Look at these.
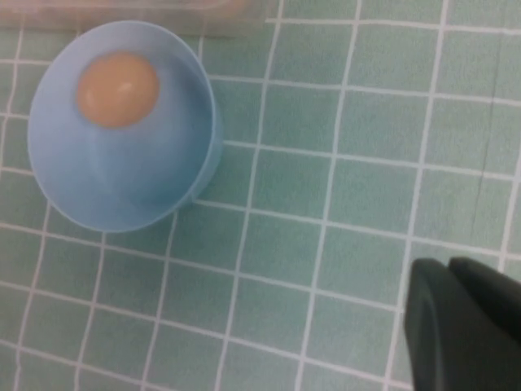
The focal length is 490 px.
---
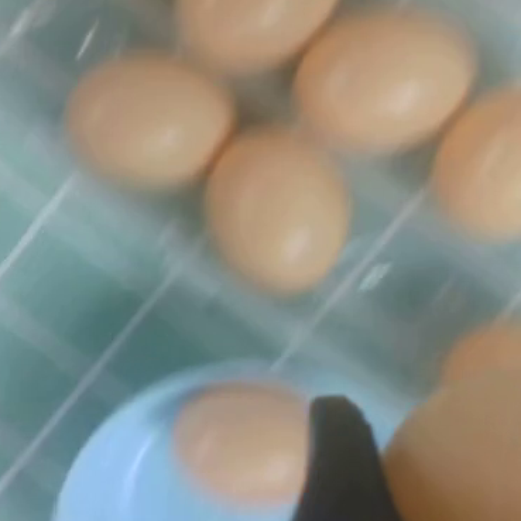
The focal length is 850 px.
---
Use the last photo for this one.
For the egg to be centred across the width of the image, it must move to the left.
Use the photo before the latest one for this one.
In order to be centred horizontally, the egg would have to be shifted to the right.
